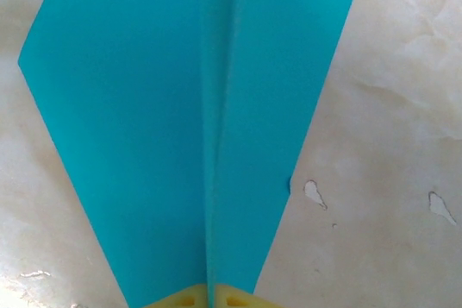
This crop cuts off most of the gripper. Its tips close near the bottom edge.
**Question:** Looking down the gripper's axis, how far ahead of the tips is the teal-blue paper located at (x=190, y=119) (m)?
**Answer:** 0.042 m

